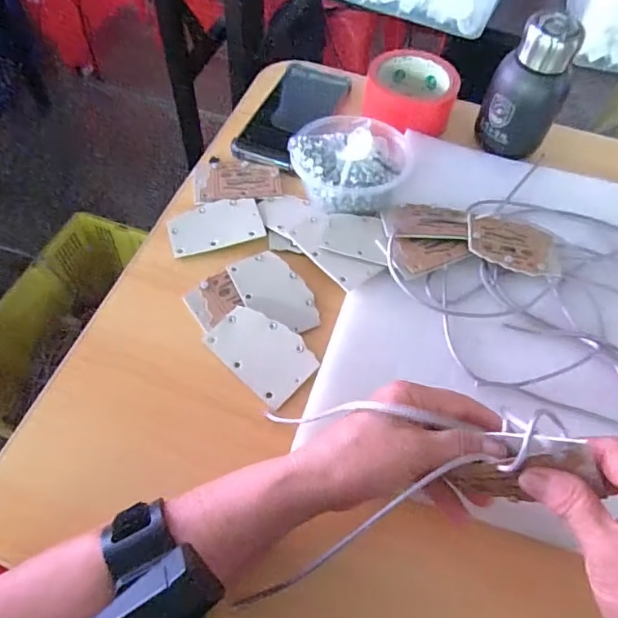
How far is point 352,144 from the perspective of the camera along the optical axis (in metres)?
0.454

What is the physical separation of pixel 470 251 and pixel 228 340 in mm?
224

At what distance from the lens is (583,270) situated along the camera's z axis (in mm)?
447

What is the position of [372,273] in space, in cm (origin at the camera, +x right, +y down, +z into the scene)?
(5.5, -3.0, 43.4)

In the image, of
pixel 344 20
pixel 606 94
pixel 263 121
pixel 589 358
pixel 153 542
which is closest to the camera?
pixel 153 542

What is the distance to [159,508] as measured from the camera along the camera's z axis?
11.06 inches

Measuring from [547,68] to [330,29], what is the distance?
833mm

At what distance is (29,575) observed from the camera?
26.5 cm

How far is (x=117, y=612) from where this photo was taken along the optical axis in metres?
0.227

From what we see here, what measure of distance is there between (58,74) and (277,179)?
4.412 ft

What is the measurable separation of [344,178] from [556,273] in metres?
0.204

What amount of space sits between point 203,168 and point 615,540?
1.497ft

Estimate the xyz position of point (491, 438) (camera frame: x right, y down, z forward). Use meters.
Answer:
(0.109, 0.077, 0.294)

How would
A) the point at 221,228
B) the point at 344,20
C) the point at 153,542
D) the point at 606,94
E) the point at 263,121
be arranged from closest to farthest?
1. the point at 153,542
2. the point at 221,228
3. the point at 263,121
4. the point at 606,94
5. the point at 344,20

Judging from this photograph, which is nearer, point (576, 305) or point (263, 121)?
point (576, 305)

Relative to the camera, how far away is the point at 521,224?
0.468m

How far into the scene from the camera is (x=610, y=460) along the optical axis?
258mm

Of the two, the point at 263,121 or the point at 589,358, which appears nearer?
the point at 589,358

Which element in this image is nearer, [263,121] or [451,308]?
[451,308]

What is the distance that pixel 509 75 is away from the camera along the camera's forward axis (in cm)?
49.8

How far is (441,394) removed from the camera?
0.312m

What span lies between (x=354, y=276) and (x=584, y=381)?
0.200 metres

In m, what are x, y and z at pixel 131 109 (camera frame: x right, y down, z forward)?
(-0.597, -0.670, 1.749)
